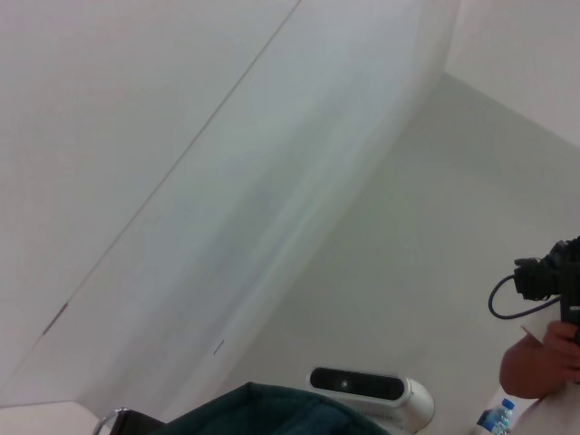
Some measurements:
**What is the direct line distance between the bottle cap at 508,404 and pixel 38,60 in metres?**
1.64 m.

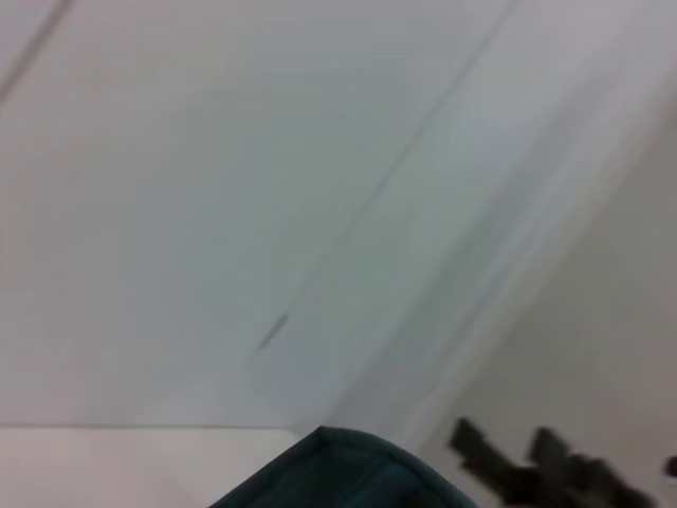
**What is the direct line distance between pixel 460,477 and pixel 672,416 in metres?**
0.51 m.

